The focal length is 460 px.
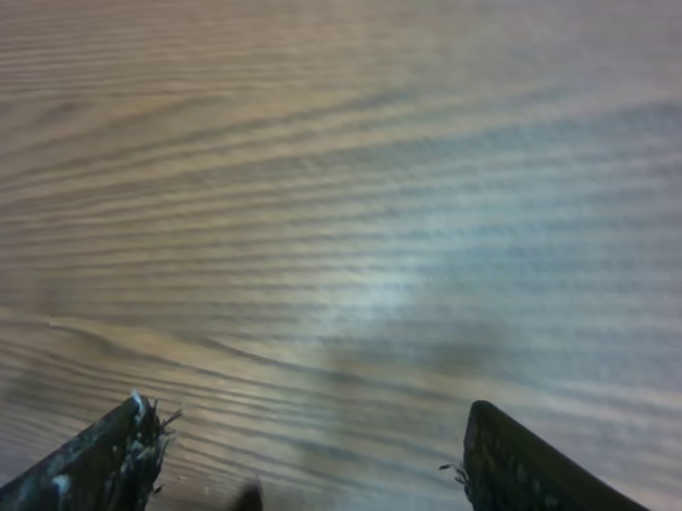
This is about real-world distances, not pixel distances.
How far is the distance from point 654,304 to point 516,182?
0.067 meters

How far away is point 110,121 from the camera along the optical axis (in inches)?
9.46

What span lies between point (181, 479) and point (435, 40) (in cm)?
22.7

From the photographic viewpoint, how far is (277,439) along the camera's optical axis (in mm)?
197

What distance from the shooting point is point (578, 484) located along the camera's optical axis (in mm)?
64

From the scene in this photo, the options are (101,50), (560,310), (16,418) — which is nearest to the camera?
(560,310)

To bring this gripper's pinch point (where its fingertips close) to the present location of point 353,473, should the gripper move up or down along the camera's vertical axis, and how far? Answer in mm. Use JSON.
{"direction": "down", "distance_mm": 55}

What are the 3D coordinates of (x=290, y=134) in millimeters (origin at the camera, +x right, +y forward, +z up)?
(-24, 215, 57)

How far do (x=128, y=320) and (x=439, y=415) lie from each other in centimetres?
15.1

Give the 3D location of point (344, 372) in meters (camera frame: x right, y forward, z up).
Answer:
(0.001, 0.195, -0.049)

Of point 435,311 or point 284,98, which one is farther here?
point 284,98

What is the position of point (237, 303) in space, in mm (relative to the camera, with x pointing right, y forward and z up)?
(-47, 209, -22)

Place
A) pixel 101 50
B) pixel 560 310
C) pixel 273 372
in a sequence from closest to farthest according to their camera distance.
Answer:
pixel 560 310 → pixel 273 372 → pixel 101 50

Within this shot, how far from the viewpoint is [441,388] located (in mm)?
185

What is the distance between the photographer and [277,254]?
208mm

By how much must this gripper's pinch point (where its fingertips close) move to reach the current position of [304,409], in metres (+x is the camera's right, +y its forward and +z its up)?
(-0.011, 0.101, -0.031)

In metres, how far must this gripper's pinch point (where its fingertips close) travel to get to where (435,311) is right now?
0.105

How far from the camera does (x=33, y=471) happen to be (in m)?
0.060

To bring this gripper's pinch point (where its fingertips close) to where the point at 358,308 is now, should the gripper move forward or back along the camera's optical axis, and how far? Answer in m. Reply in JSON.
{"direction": "forward", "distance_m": 0.102}

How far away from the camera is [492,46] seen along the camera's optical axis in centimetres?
20.0

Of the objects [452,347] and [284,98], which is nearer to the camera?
[452,347]

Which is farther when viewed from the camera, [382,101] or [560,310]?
[382,101]

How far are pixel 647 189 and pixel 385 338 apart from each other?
0.378 ft

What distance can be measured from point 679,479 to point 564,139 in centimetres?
12.9

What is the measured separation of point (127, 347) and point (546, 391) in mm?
186

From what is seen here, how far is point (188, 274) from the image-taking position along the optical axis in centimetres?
21.7

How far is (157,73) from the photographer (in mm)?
238
